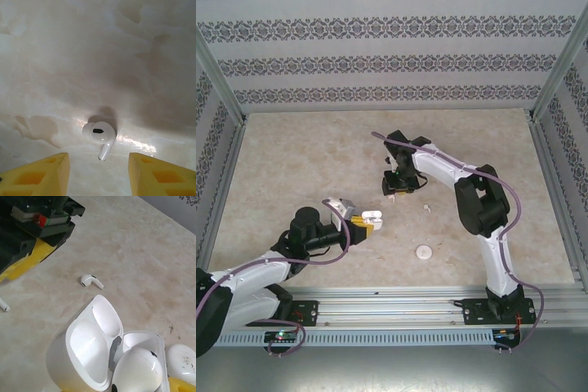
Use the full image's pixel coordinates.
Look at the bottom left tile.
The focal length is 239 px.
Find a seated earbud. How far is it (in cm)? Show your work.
Location: (137, 375)
Opposite edges: (114, 370), (160, 385)
Size in pixels = sqrt((160 - 114)^2 + (385 - 370)^2) = 48 px
Actual size: about 1.4 cm
Distance from the camera = focal length * actual size / size in pixels = 239 * 1.4 / 48 = 7.0 cm
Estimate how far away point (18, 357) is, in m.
0.22
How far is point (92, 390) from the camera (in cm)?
6.5
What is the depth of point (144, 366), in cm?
6.9
